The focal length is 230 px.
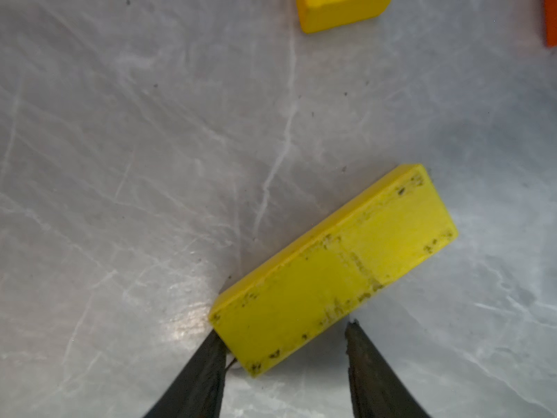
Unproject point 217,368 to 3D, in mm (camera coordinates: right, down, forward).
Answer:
(-22, 53, 86)

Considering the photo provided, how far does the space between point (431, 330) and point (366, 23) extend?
0.391 ft

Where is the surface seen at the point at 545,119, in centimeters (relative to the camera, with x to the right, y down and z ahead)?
(10.7, -3.3, 8.8)

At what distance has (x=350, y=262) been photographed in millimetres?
83

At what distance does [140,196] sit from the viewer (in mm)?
92

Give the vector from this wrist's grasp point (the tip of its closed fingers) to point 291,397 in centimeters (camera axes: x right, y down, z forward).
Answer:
(0.1, 2.9, 0.9)

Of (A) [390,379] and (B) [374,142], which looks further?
(B) [374,142]

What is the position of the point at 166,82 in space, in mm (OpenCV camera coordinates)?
(-40, -43, 86)

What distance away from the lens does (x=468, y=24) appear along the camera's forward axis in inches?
3.26

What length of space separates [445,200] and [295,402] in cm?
10.4

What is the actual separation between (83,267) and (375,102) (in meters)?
0.13

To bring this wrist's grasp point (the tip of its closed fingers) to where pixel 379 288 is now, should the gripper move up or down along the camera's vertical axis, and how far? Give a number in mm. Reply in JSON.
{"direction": "up", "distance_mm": 22}

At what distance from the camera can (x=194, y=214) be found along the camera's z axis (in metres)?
0.09

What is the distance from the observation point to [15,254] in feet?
0.31

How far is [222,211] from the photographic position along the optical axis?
93mm

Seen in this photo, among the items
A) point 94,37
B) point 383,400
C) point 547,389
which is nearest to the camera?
point 383,400

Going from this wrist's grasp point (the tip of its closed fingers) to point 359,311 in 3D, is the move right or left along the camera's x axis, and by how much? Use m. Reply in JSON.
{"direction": "right", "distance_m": 0.030}

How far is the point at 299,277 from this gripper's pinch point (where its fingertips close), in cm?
2.9

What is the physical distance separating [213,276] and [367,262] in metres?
0.06

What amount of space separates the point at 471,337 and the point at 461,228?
0.05 meters

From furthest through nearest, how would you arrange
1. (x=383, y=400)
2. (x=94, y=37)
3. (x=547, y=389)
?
(x=547, y=389), (x=94, y=37), (x=383, y=400)

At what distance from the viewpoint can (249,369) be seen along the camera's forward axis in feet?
0.29

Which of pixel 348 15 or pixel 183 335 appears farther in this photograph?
pixel 183 335

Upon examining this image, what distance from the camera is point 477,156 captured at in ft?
0.30

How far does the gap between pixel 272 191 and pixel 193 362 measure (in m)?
0.06

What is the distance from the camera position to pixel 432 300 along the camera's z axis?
0.326 ft
